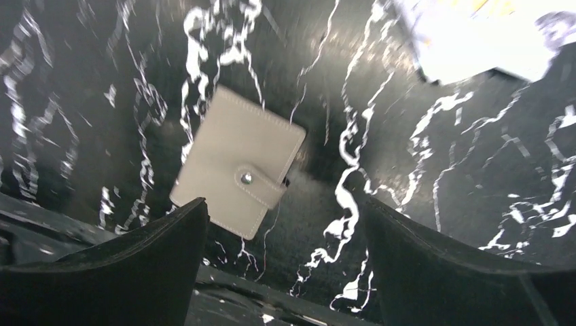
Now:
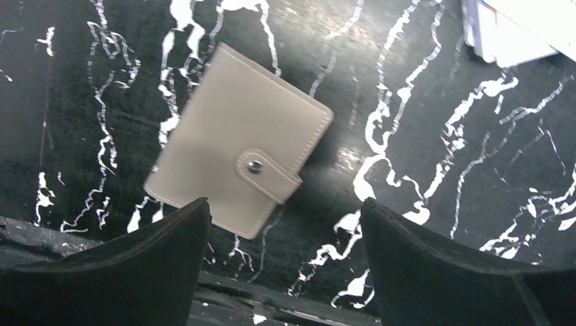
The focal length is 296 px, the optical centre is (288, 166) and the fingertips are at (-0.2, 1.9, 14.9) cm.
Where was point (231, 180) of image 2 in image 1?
[230, 190]
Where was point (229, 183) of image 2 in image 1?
[229, 192]
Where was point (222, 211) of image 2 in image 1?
[227, 216]
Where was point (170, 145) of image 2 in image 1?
[187, 164]
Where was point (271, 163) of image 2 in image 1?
[259, 175]
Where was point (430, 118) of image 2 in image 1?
[395, 132]
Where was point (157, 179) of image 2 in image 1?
[178, 191]
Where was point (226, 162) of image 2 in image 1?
[225, 176]
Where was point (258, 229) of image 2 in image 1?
[255, 232]
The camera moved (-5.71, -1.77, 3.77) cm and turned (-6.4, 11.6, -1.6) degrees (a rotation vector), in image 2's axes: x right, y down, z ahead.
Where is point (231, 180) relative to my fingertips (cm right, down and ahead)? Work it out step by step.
In image 1: (230, 190)
Lens distortion: small
Without the rotation = (230, 190) rotated by (6.4, -11.6, 1.6) degrees = (164, 155)
Parallax in x = 164 - 231 = -67 px
Pixels from centre = 164 - 288 = -124 px
Depth = (focal length · move right - pixels from centre · move ahead) / parallax = (296 · (-5.71) - (-124) · 3.77) / (-67) = (-1690.16 - (-467.48)) / (-67) = -1222.68 / (-67) = 18.2 cm
Right of the camera = (x - centre x) · depth / focal length = (231 - 288) · 18.2 / 296 = -3.5 cm
Down from the camera = (y - centre y) · depth / focal length = (180 - 166) · 18.2 / 296 = 0.9 cm
From the fingertips = (right, down, depth) - fingertips = (-3.5, 0.9, 18.2) - (-0.2, 1.9, 14.9) = (-3.3, -1.0, 3.3) cm
Between the fingers? no
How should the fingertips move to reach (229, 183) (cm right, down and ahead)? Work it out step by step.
In image 1: (229, 192)
Lens distortion: small
Without the rotation = (229, 192) rotated by (6.4, -11.6, 1.6) degrees = (163, 157)
Parallax in x = 163 - 229 = -66 px
Pixels from centre = 163 - 288 = -125 px
Depth = (focal length · move right - pixels from centre · move ahead) / parallax = (296 · (-5.71) - (-125) · 3.77) / (-66) = (-1690.16 - (-471.25)) / (-66) = -1218.91 / (-66) = 18.5 cm
Right of the camera = (x - centre x) · depth / focal length = (229 - 288) · 18.5 / 296 = -3.7 cm
Down from the camera = (y - centre y) · depth / focal length = (183 - 166) · 18.5 / 296 = 1.1 cm
From the fingertips = (right, down, depth) - fingertips = (-3.7, 1.1, 18.5) - (-0.2, 1.9, 14.9) = (-3.5, -0.8, 3.6) cm
Between the fingers? no
